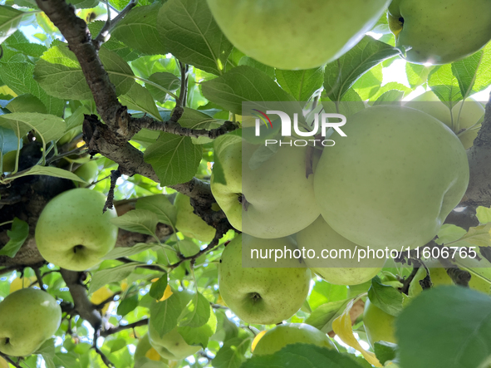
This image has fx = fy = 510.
Before I go further, how long is the twig seen at (180, 129)?
6.8 cm
Before the grasp: does the green apple seen at (390, 179) fit within a 10 cm grip aperture?
yes
What's the camera's distance to the green apple seen at (390, 179)?
26.1 cm
Give the depth of the twig seen at (180, 129) relative to the camera.
32.7 cm
